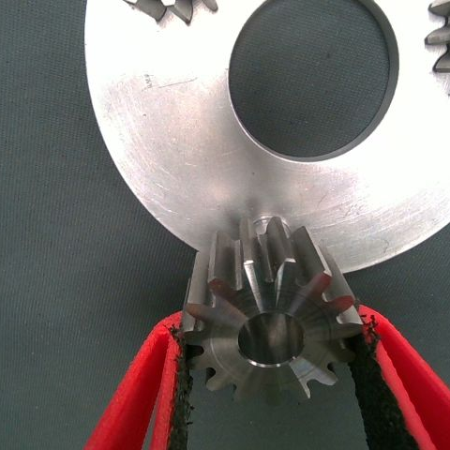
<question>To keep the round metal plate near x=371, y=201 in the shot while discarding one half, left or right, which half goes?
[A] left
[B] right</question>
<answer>[A]</answer>
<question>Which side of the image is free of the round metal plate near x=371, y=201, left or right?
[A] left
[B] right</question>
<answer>[A]</answer>
